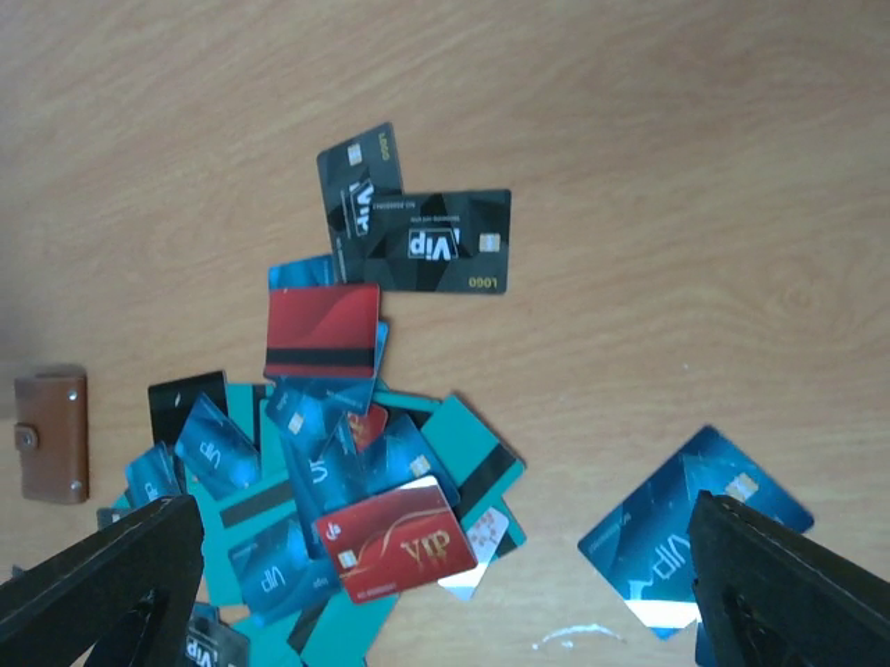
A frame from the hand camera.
> Would a 4 centimetres slot accommodate the black card at pixel x=437, y=242 widthwise?
no
> The red VIP card at pixel x=399, y=541 less wide than 3 centimetres?
no
> Quick check: how far is the blue card at pixel x=217, y=452 from the red VIP card at pixel x=399, y=541 (cm)?
15 centimetres
> Estimate how far the card holder at pixel x=50, y=396 lies from the black card at pixel x=437, y=242 in the physical scene. In cm, please.
37 centimetres
> How much distance separates the camera from the red VIP card at pixel x=399, y=541 (cm)?
30 centimetres
